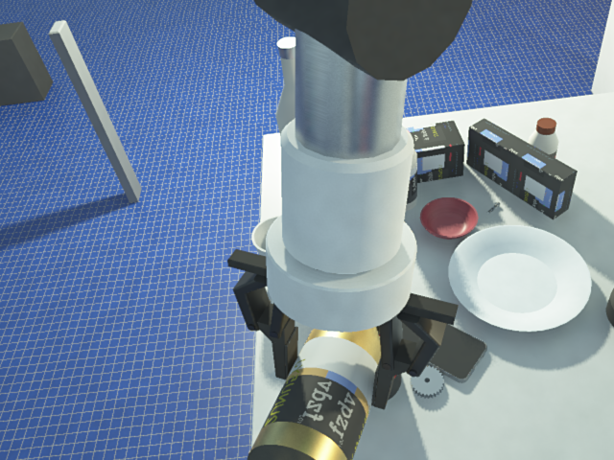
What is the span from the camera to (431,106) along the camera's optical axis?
7.960 feet

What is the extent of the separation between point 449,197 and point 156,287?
123.2 centimetres

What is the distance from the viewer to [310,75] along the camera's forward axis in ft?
0.788

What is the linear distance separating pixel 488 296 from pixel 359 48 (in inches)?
27.61

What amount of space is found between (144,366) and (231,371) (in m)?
0.260

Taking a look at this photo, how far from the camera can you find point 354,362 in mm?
362

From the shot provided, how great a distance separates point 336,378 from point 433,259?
593mm

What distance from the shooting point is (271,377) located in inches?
31.96

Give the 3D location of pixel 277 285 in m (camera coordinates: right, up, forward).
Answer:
(-0.015, -0.028, 0.301)

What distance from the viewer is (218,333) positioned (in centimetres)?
178.3

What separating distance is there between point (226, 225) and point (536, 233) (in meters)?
1.359

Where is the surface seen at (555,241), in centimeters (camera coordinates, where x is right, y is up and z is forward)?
(37.3, -1.8, 87.9)

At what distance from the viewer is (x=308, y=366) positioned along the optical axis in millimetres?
360

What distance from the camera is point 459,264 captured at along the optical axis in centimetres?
87.8

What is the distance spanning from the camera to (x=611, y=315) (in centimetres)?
78.0

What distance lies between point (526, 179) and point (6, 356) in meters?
1.600

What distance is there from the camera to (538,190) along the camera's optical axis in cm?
92.9

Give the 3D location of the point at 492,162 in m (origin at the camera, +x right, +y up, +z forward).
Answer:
(0.312, 0.114, 0.992)
